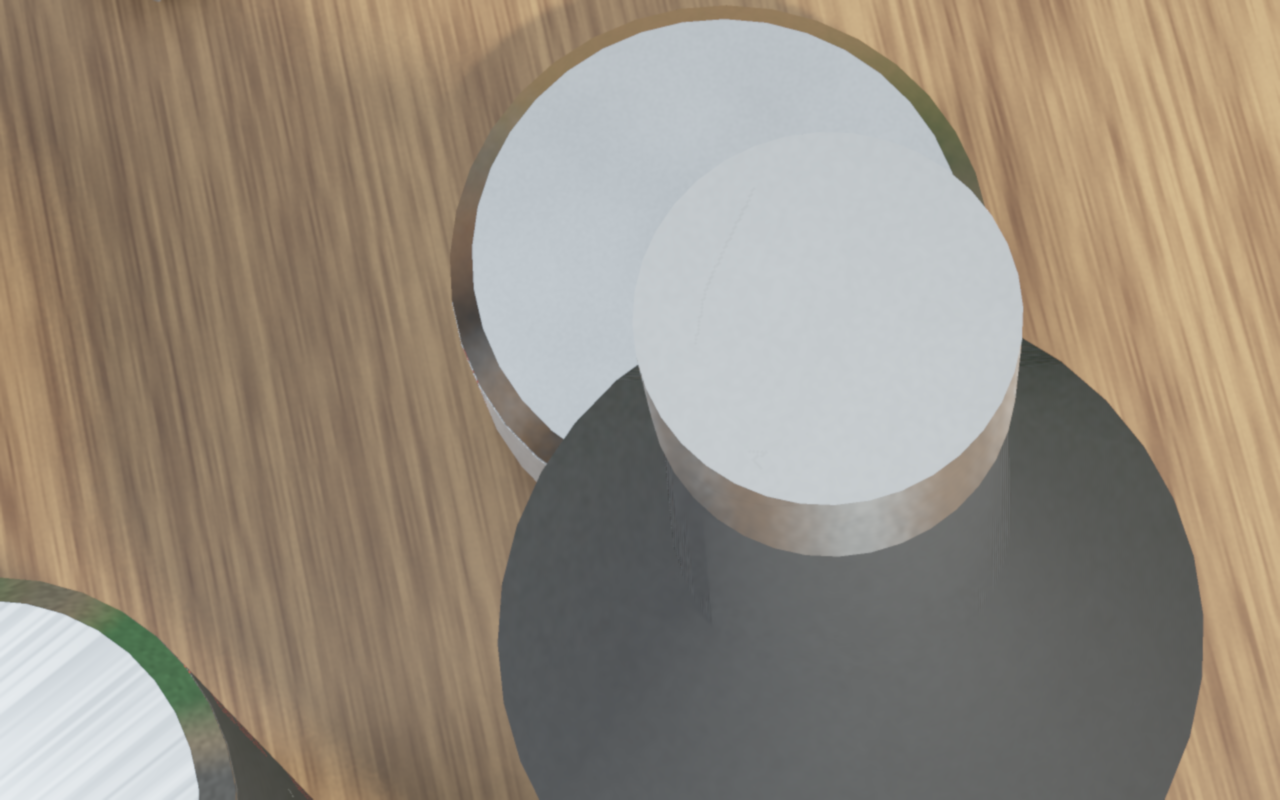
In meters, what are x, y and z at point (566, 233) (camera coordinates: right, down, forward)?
(-0.011, -0.026, 0.560)

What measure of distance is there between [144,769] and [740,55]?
171mm

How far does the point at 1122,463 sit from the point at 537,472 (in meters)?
0.205

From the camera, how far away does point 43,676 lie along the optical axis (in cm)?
45.6

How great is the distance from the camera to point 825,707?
1.101 feet

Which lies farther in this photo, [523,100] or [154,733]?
[523,100]

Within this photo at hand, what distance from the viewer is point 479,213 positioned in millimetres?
562

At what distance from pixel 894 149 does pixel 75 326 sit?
34.0 centimetres

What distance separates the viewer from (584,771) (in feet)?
1.214

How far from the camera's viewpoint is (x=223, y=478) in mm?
589

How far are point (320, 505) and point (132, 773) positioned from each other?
0.139 m

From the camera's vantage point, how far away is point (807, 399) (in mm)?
273

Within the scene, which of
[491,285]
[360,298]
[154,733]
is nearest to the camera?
[154,733]

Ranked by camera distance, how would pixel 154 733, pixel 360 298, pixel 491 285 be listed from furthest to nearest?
pixel 360 298 → pixel 491 285 → pixel 154 733

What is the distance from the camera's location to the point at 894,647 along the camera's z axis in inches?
12.69

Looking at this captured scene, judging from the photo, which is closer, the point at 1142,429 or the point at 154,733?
the point at 154,733

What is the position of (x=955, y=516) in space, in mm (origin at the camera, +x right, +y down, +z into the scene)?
(26, 10, 294)

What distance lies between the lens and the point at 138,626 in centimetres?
46.1

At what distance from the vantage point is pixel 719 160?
1.841 feet

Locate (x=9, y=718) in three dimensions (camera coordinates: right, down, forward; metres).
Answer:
(-0.080, 0.041, 0.455)

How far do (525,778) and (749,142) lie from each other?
0.107m

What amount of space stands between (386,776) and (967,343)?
1.030ft
